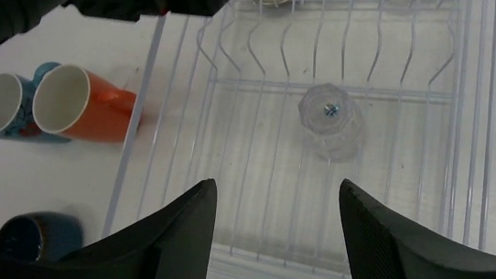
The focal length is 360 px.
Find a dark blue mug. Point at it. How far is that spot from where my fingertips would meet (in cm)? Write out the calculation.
Where the fingertips would meet: pixel (275, 180), depth: about 14.9 cm
Dark blue mug: pixel (6, 95), depth: about 44.1 cm
Ahead = object depth - fingertip depth = 44.1 - 14.9 = 29.2 cm
Right of the fingertips: about -33.6 cm
Down from the fingertips: about -7.0 cm
Straight-line distance = sqrt(ahead^2 + right^2 + down^2) = sqrt(29.2^2 + (-33.6)^2 + (-7.0)^2) = 45.1 cm
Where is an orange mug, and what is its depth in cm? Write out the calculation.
Pixel: (61, 104)
Edges: (73, 138), (91, 72)
Apparent size = sqrt((91 - 73)^2 + (138 - 72)^2) = 68 px
Real size: about 7.6 cm
Depth = focal length * real size / apparent size = 360 * 7.6 / 68 = 40.2 cm
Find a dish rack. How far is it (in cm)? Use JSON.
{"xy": [226, 83], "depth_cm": 45.5}
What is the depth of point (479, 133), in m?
0.354
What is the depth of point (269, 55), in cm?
44.6
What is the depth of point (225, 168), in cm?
42.8
